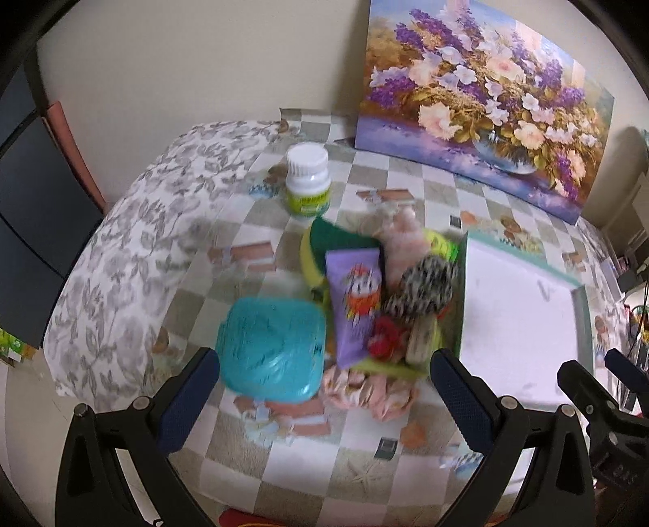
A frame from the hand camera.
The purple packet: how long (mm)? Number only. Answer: 102
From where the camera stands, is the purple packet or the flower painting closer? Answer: purple packet
